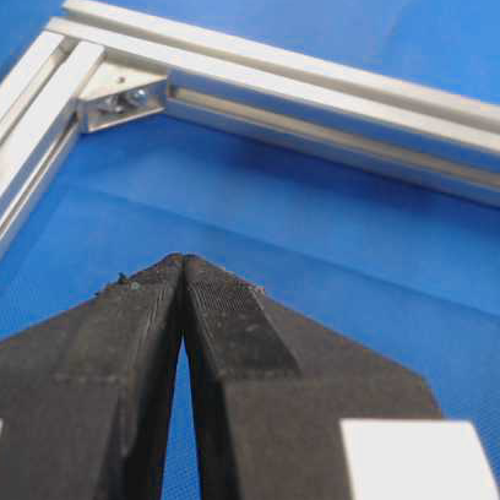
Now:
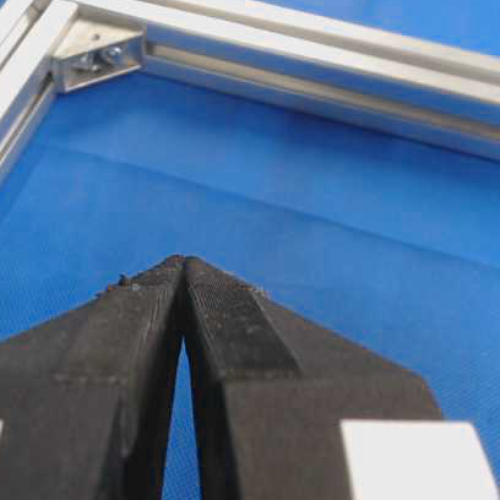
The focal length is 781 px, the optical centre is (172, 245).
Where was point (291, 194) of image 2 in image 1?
[307, 239]
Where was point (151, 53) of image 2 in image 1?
[173, 96]
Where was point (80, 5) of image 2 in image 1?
[106, 48]
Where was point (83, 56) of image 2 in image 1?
[108, 98]
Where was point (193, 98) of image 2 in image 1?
[212, 141]
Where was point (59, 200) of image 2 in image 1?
[80, 239]
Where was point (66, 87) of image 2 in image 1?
[90, 128]
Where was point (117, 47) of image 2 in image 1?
[141, 89]
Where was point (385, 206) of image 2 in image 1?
[400, 254]
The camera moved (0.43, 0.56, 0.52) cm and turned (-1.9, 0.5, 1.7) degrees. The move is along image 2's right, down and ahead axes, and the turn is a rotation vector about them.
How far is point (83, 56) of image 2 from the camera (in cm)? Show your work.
Same point in image 1: (108, 98)
Lens distortion: small
Corrected for the turn = (108, 98) rotated by (1.9, -0.5, -1.7) degrees = (96, 73)
Shift in y = 73 - 56 = 17 px
Pixels from centre = 73 - 245 = -172 px
Depth = (focal length * move down - pixels from centre * move ahead) / shift = (781 * 0.56 - (-172) * 0.52) / 17 = (437.36 - (-89.44)) / 17 = 526.8 / 17 = 31.0 cm
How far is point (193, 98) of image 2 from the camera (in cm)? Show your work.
Same point in image 1: (212, 141)
Lens distortion: small
Corrected for the turn = (212, 141) rotated by (1.9, -0.5, -1.7) degrees = (202, 114)
Shift in y = 114 - 98 = 16 px
Pixels from centre = 114 - 245 = -131 px
Depth = (focal length * move down - pixels from centre * move ahead) / shift = (781 * 0.56 - (-131) * 0.52) / 16 = (437.36 - (-68.12)) / 16 = 505.48 / 16 = 31.6 cm
